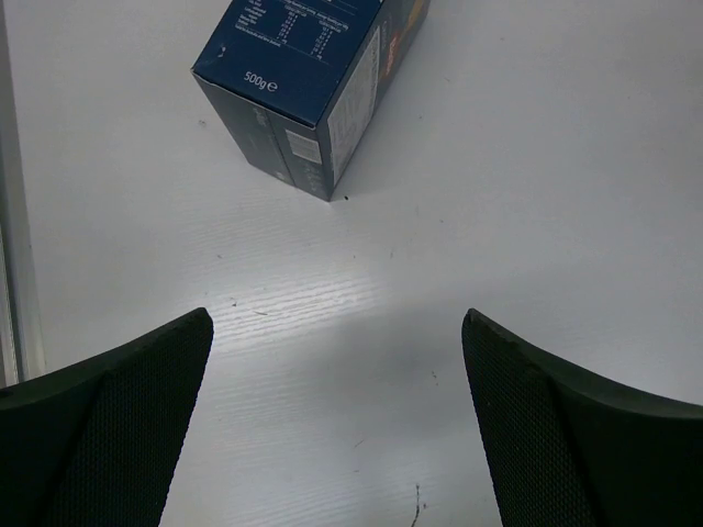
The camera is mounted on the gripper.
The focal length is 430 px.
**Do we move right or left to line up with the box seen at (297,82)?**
Left.

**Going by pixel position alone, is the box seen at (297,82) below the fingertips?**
No.

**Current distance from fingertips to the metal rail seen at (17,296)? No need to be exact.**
Around 0.34 meters.

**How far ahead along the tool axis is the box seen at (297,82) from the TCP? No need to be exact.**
Around 0.14 meters.

